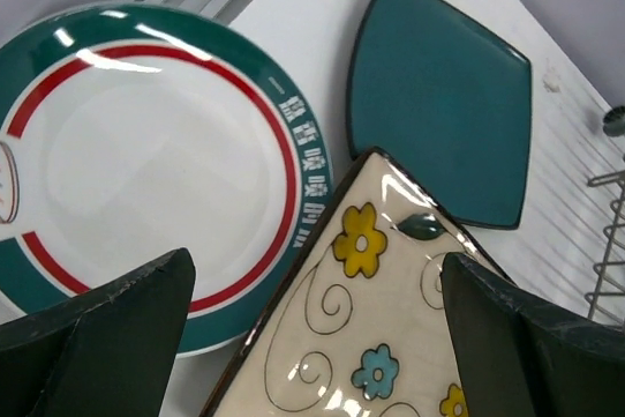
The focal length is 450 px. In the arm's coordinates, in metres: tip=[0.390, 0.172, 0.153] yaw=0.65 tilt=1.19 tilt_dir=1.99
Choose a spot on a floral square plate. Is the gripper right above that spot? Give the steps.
Floral square plate: at (341, 385)
Spot straight below the gripper: (209, 287)
Offset right in the picture ≈ 0.083 m
Offset up in the picture ≈ -0.057 m
Picture right, in the arm's axes = (cos(yaw), sin(yaw)) = (cos(0.65), sin(0.65)) = (0.796, 0.605)
Picture up, in the arm's axes = (-sin(yaw), cos(yaw)) = (-0.605, 0.796)
Move = offset right · picture right + offset up · picture up = 0.083 · (0.796, 0.605) + (-0.057) · (-0.605, 0.796) = (0.101, 0.005) m
New position = tip + move = (0.390, 0.172) + (0.101, 0.005) = (0.491, 0.177) m
Length of the move = √(0.101² + 0.005²) = 0.101 m
Lined up (within 0.02 m)? 0.101 ≥ 0.02, so no
